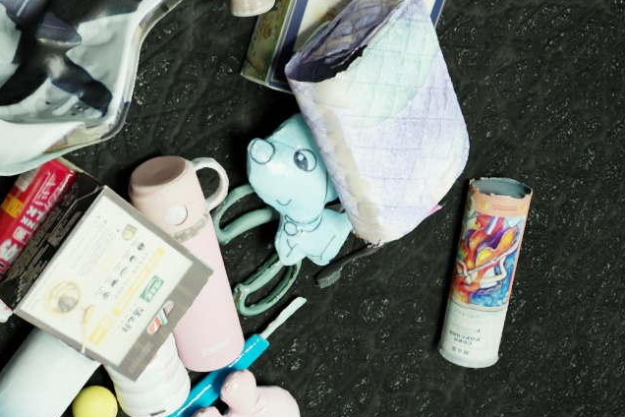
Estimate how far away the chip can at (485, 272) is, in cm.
104.4
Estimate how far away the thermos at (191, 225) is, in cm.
79.6
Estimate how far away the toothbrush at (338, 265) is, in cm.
97.0
